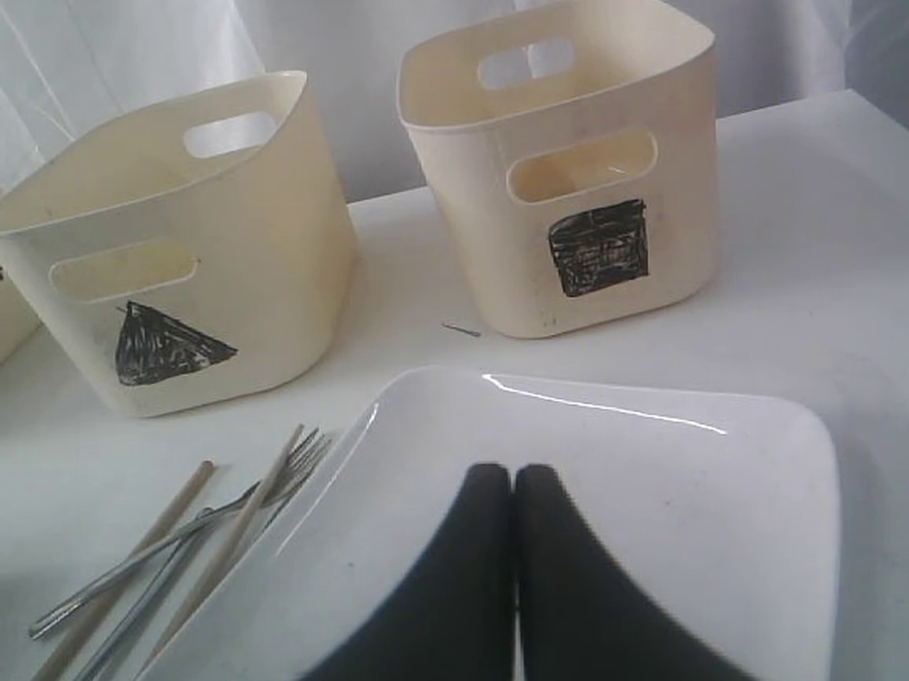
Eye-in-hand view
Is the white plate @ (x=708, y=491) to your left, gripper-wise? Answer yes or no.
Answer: No.
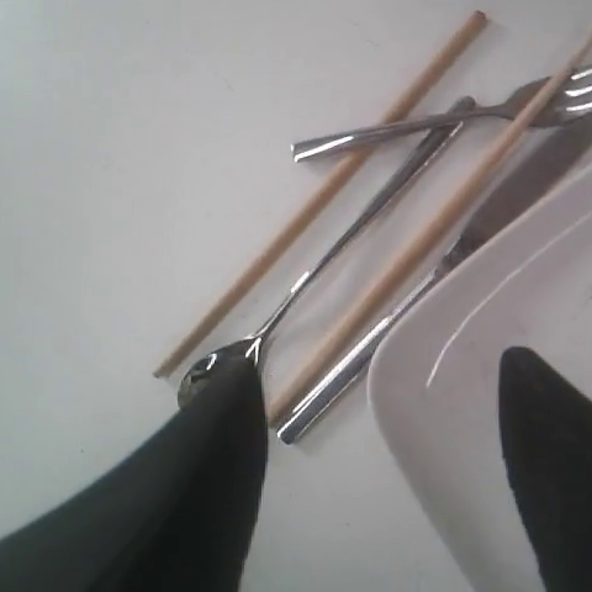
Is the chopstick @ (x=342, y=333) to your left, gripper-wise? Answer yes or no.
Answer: Yes.
